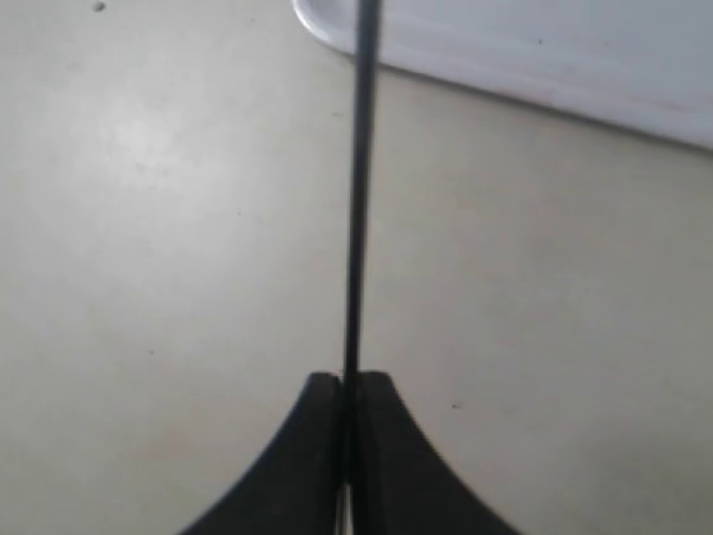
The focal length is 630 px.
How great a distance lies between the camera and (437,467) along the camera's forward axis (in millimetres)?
85

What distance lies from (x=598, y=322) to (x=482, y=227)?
0.044m

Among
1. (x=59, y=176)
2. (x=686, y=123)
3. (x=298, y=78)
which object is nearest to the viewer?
(x=686, y=123)

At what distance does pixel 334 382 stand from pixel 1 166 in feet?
0.776

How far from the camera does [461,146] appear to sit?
8.02 inches

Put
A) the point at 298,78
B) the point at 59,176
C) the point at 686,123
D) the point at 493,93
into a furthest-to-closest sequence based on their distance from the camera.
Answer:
the point at 59,176 → the point at 298,78 → the point at 493,93 → the point at 686,123

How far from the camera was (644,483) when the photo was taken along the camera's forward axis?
6.87 inches

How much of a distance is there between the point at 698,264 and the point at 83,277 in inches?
8.58

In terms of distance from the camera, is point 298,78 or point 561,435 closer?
point 561,435

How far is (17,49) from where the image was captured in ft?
0.929

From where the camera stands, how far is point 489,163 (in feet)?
0.654

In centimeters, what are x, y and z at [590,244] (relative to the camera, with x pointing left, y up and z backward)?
(-6.8, 0.7, -18.6)

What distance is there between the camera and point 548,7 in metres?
0.198

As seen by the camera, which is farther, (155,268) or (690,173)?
(155,268)

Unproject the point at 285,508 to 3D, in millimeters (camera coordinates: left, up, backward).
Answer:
(8, -28, -74)

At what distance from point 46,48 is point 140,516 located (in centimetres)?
20.0

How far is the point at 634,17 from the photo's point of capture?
7.39 inches

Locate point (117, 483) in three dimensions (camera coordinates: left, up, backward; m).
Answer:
(0.088, -0.080, -0.237)

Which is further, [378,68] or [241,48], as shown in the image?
[241,48]

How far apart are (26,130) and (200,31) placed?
94 mm

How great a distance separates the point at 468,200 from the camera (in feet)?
0.658

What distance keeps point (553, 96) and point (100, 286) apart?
181mm

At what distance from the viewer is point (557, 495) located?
0.182 meters
